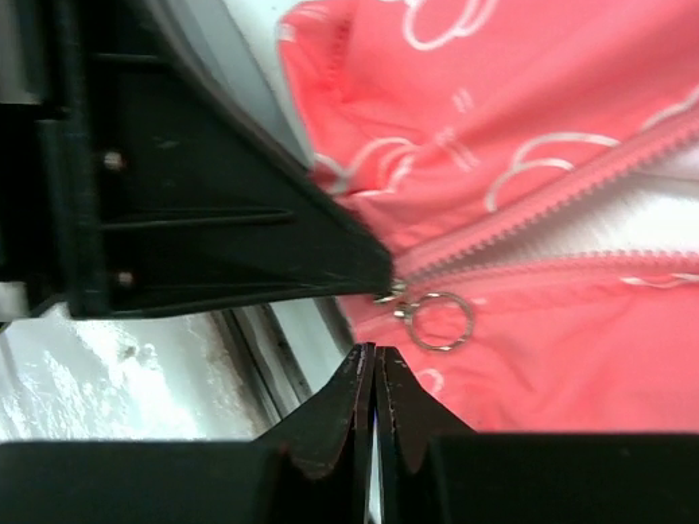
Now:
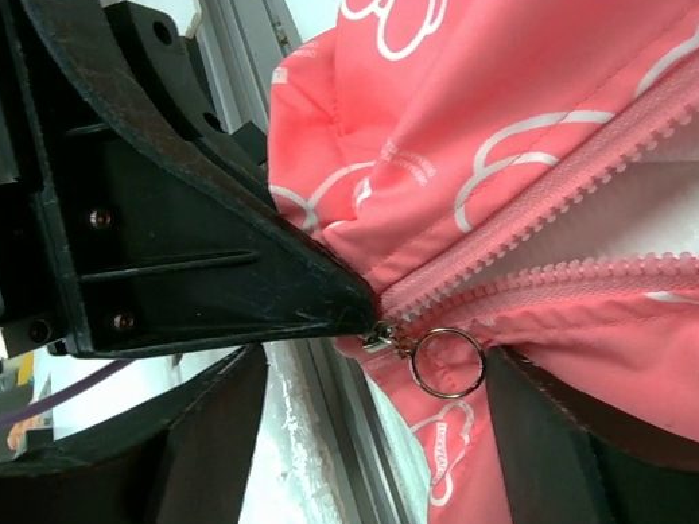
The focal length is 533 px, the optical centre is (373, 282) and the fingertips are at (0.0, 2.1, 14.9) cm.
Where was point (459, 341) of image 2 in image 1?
[450, 304]
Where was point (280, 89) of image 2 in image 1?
[288, 47]
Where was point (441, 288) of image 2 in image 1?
[456, 254]
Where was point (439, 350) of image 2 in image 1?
[430, 310]
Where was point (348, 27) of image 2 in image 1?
[372, 5]
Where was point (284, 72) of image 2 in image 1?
[292, 30]
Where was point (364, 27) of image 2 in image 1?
[390, 10]
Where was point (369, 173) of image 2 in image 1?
[411, 152]
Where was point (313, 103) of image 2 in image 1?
[314, 66]
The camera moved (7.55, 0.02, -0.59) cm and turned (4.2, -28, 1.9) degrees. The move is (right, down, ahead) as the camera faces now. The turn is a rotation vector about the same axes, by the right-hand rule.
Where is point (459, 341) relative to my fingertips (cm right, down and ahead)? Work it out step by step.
In image 1: (450, 304)
Lens distortion: small
Without the rotation = (450, 304) rotated by (-4.2, 28, -1.9) degrees = (767, 345)
Parallax in x = 767 - 459 = 308 px
Pixels from centre = 767 - 373 = 394 px
Depth = (focal length · move right - pixels from centre · move ahead) / parallax = (533 · 7.55 - 394 · (-0.59)) / 308 = (4024.15 - (-232.46)) / 308 = 4256.61 / 308 = 13.8 cm
Right of the camera = (x - centre x) · depth / focal length = (459 - 373) · 13.8 / 533 = 2.2 cm
Down from the camera = (y - centre y) · depth / focal length = (341 - 282) · 13.8 / 533 = 1.5 cm
Offset = (right, down, depth) - fingertips = (2.2, 1.5, 13.8) - (0.0, 2.1, 14.9) = (2.2, -0.6, -1.1) cm
Would the fingertips close on that exact spot? maybe
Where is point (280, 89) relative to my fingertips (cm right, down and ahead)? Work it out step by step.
In image 1: (288, 47)
Lens distortion: small
Without the rotation = (288, 47) rotated by (-4.2, 28, -1.9) degrees = (547, 83)
Parallax in x = 547 - 280 = 267 px
Pixels from centre = 547 - 373 = 174 px
Depth = (focal length · move right - pixels from centre · move ahead) / parallax = (533 · 7.55 - 174 · (-0.59)) / 267 = (4024.15 - (-102.66)) / 267 = 4126.81 / 267 = 15.5 cm
Right of the camera = (x - centre x) · depth / focal length = (280 - 373) · 15.5 / 533 = -2.7 cm
Down from the camera = (y - centre y) · depth / focal length = (89 - 282) · 15.5 / 533 = -5.6 cm
Offset = (right, down, depth) - fingertips = (-2.7, -5.6, 15.5) - (0.0, 2.1, 14.9) = (-2.7, -7.7, 0.6) cm
Would the fingertips close on that exact spot? no
